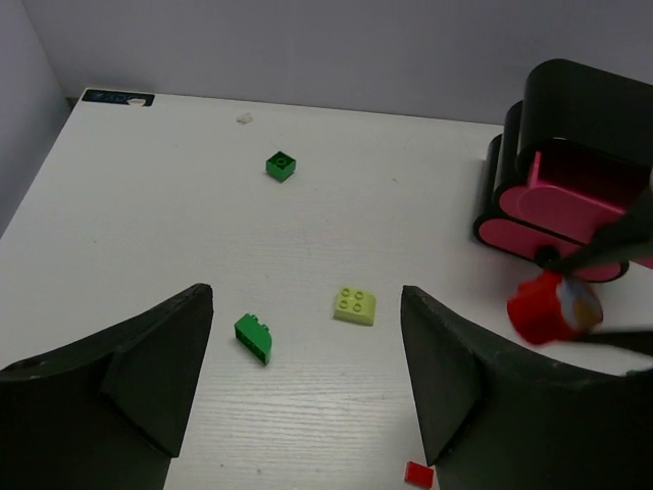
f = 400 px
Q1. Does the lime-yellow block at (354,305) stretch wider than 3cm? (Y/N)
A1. Y

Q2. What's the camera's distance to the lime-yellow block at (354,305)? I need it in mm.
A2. ~453mm

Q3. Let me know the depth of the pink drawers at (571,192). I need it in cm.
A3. ~39cm

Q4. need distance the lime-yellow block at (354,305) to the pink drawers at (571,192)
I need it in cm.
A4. ~25cm

